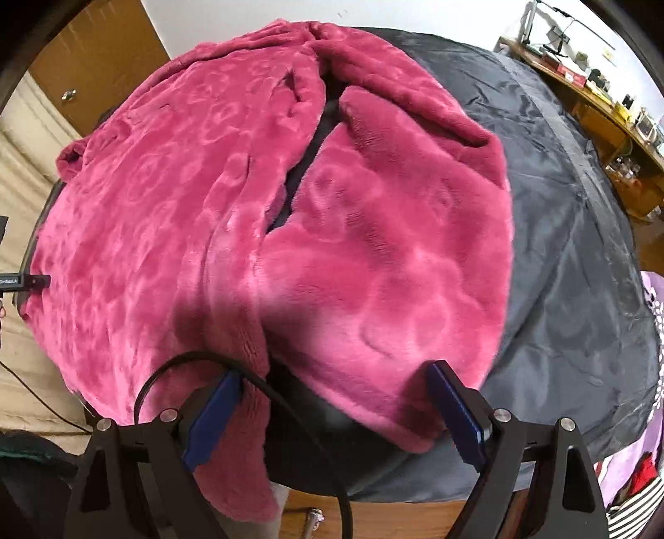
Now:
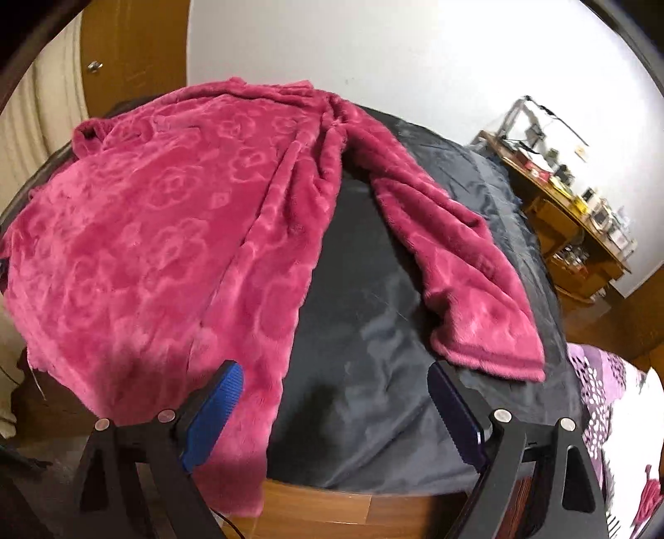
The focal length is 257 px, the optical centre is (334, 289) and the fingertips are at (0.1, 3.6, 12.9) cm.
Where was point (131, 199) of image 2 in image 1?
[111, 203]
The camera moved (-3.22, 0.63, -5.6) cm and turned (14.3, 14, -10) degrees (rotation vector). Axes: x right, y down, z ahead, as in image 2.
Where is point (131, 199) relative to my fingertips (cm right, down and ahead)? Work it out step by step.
Same point in image 1: (111, 203)
Lens distortion: too large to triangulate
Estimated depth: about 19.2 cm
Right of the camera: about -21.0 cm
Down from the camera: about -9.4 cm
From the fingertips = (right, down, depth) - fingertips = (-21.0, -9.4, 19.2) - (0.1, 3.6, 12.9) = (-21.1, -13.0, 6.3) cm
Would closing now pinch that exact spot? no
